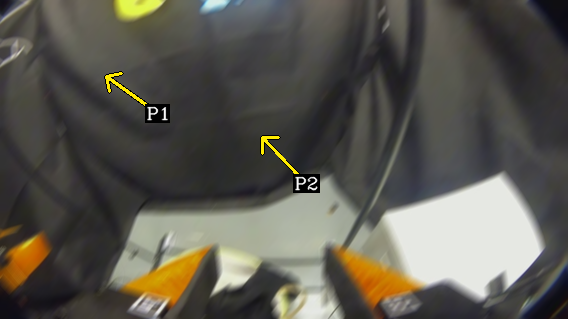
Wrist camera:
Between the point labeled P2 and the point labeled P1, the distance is 813 mm.
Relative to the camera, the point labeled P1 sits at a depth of 627 mm.
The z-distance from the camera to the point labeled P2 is 982 mm.
